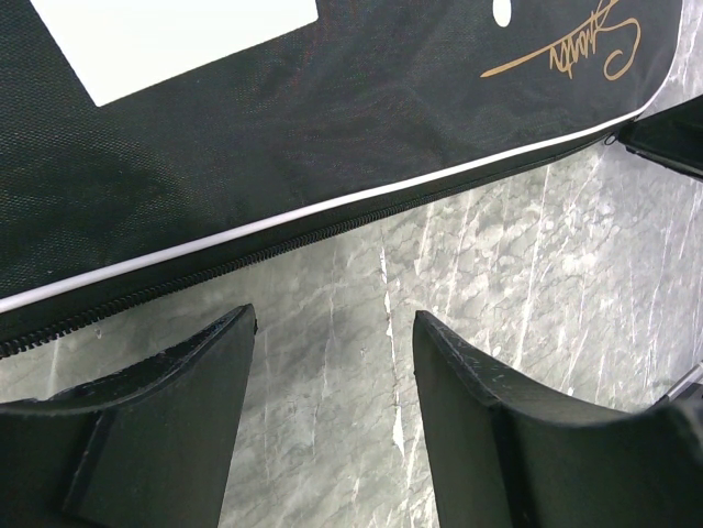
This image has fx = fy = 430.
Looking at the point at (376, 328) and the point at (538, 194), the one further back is the point at (538, 194).
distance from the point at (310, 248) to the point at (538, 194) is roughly 18 cm
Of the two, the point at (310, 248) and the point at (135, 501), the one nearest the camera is the point at (135, 501).
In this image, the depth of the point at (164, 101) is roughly 13 cm.
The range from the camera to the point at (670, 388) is 46 cm.
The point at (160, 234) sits 13 cm from the camera.
